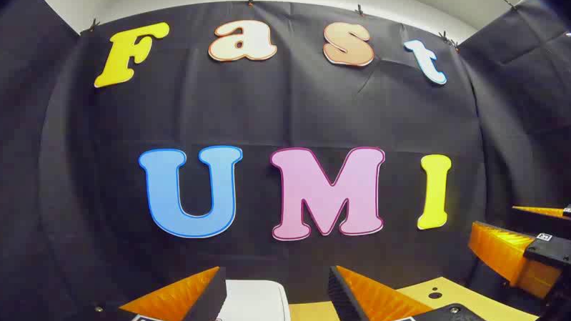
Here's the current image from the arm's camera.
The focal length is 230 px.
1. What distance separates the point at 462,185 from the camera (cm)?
Somewhere near 71.2 cm.
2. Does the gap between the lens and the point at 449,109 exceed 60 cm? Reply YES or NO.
YES
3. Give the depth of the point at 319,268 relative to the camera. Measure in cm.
66.0 cm.
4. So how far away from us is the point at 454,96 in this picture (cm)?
Depth: 75.5 cm.
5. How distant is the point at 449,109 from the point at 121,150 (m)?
Somewhere around 1.264 m.
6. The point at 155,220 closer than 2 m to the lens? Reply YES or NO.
YES
